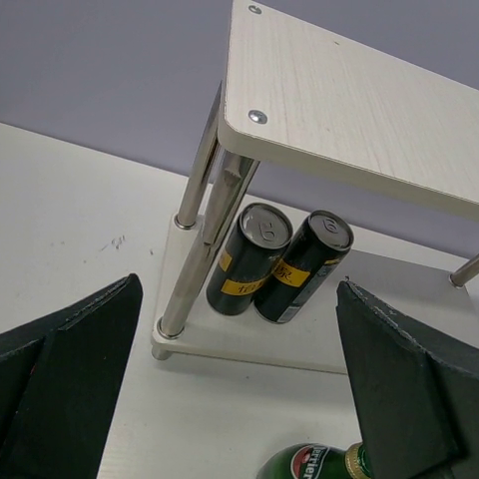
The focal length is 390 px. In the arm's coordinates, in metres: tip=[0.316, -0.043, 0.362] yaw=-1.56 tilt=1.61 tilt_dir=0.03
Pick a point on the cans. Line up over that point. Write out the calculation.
Cans: pixel (246, 257)
Spot straight below the gripper: (128, 472)
Error right in the image ≈ 0.056 m
Error up in the image ≈ 0.155 m
Image right, in the arm's axes = (cos(yaw), sin(yaw)) = (cos(-1.56), sin(-1.56)) = (0.011, -1.000)
Image up, in the arm's axes = (-sin(yaw), cos(yaw)) = (1.000, 0.011)
Move = error right * image right + error up * image up = 0.056 * (0.011, -1.000) + 0.155 * (1.000, 0.011) = (0.156, -0.054) m
New position = tip + move = (0.316, -0.043) + (0.156, -0.054) = (0.472, -0.097) m
Distance to move = sqrt(0.156^2 + (-0.054)^2) = 0.165 m
Lined up before moving (within 0.02 m)? 0.165 >= 0.02, so no
